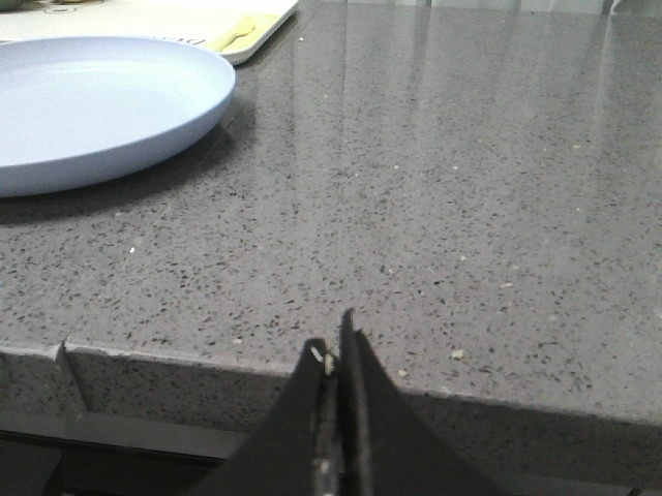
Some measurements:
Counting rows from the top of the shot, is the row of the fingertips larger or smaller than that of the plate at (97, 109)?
Larger
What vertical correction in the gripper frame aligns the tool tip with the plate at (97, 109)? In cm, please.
Up by 2.9 cm
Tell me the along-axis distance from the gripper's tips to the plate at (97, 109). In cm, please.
26.3 cm
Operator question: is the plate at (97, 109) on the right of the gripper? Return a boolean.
False
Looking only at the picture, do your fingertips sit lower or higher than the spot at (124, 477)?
Higher
